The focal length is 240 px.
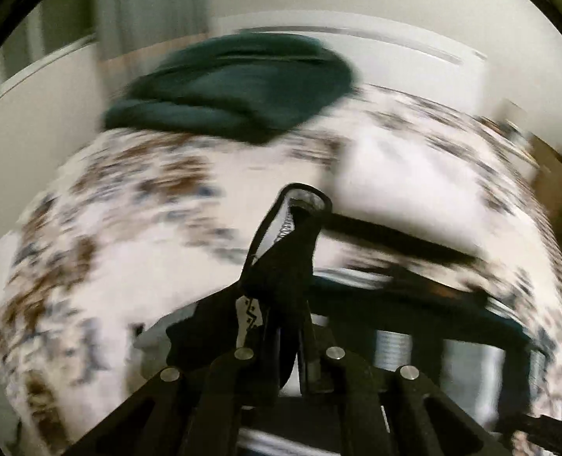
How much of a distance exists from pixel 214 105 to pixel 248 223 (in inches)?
16.02

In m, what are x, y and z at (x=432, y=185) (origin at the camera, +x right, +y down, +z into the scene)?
(0.236, -0.070, 0.313)

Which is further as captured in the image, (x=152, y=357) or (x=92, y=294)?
(x=92, y=294)

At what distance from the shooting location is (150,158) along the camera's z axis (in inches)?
21.25

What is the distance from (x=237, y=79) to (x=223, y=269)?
1.678 feet

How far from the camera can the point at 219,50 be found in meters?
0.670

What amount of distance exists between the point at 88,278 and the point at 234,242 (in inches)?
10.82

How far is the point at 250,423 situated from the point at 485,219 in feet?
1.843

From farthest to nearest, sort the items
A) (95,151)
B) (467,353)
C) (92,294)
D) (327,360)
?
(95,151) → (92,294) → (467,353) → (327,360)

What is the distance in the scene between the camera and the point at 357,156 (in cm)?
34.9

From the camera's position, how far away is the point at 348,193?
0.337 metres

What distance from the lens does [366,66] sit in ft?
3.575

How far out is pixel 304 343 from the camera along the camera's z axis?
0.270ft

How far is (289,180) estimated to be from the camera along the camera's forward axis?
1.536 feet

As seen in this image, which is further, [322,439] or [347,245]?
[347,245]

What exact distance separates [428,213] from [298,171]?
0.908ft

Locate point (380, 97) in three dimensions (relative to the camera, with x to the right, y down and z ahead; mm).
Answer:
(449, -604, 898)

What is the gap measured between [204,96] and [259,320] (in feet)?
2.201

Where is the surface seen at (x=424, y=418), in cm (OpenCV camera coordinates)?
(4.0, 5.1, 4.0)

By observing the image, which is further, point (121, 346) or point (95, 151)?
point (95, 151)

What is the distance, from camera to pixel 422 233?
31.5 cm

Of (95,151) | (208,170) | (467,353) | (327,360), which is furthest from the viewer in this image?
(95,151)

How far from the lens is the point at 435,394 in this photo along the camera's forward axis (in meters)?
0.048
